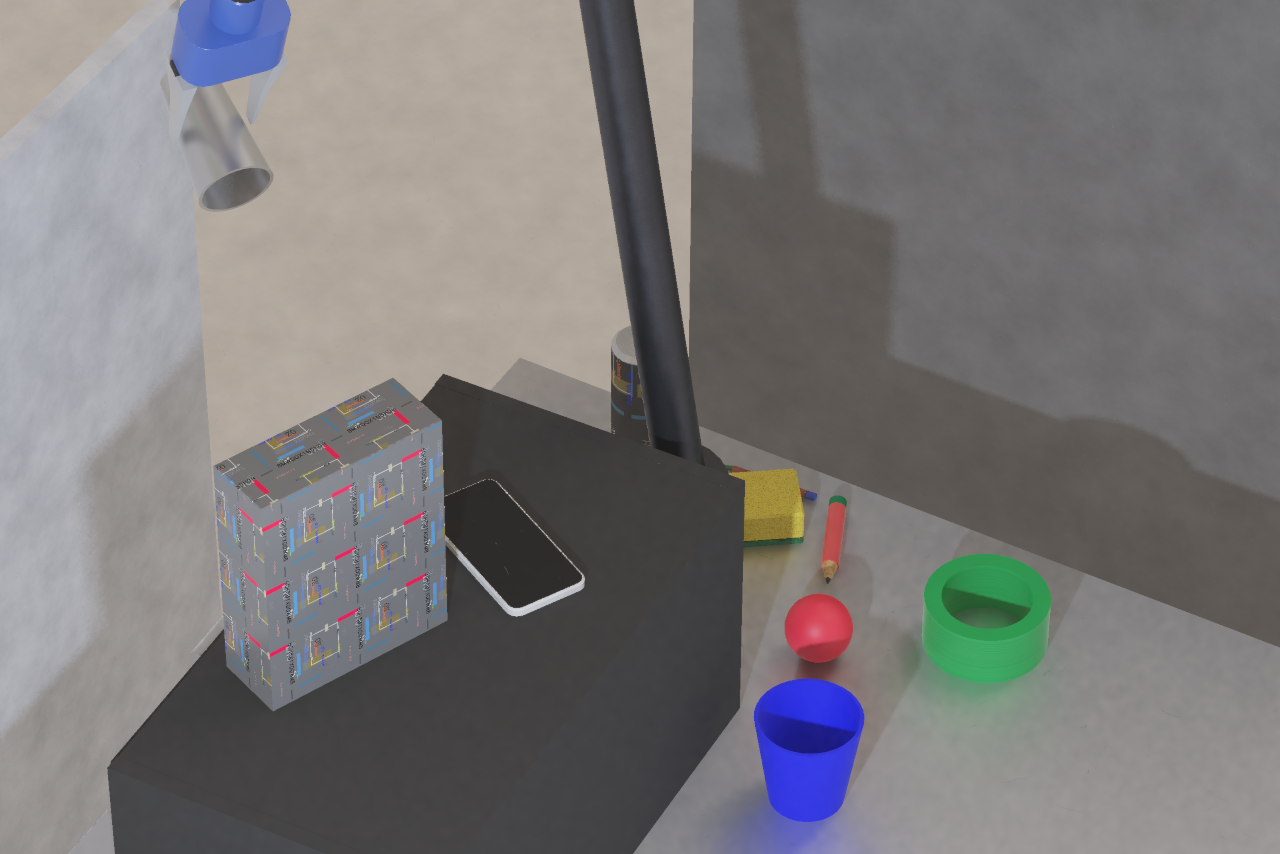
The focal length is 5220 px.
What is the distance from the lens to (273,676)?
389.4cm

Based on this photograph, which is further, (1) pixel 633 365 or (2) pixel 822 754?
(1) pixel 633 365

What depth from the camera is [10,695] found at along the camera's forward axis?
473.0 centimetres

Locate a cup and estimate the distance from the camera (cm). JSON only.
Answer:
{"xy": [220, 151], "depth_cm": 427.7}

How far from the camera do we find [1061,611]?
435.7 centimetres

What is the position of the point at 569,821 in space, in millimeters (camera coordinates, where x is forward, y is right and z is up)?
(3988, -54, -302)

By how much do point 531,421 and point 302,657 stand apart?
1.171 feet

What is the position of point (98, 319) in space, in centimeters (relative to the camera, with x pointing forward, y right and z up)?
(463.6, -48.1, 9.6)

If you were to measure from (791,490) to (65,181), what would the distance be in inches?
26.88

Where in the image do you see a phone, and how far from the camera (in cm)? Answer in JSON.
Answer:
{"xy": [507, 549], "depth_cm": 404.1}

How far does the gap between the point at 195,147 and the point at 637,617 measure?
59.9cm

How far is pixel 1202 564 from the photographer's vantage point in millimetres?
4790

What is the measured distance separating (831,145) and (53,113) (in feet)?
2.384

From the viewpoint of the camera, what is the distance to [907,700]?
4.277 m

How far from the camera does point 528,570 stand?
402.3 cm

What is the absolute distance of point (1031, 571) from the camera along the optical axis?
432.3 centimetres

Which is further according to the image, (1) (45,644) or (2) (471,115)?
(2) (471,115)

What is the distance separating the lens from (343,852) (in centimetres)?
380.8
